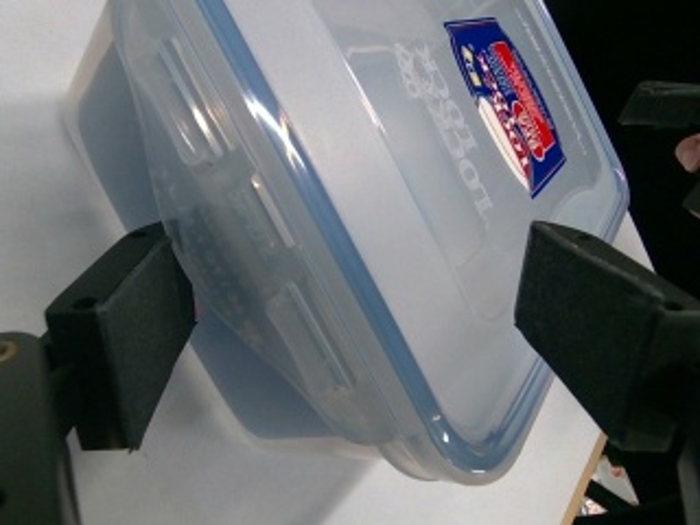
> Depth estimate for the spot at pixel (x=55, y=316), please.
6.2 centimetres
> What distance is the spot at pixel (x=388, y=355) from the camera at?
7.4 centimetres
> What's the range from the camera to the spot at pixel (x=307, y=432)?
10.9 centimetres
> What is the depth value of the spot at pixel (x=504, y=412)?
10.3 centimetres
> Camera distance of the spot at pixel (x=53, y=169)?
11.2 centimetres
> Please compute the straight-line distance between the spot at pixel (x=523, y=423) and the spot at pixel (x=534, y=51).
13.6 centimetres
> What's the distance from my viewpoint to the spot at pixel (x=523, y=423)?
10.5 centimetres
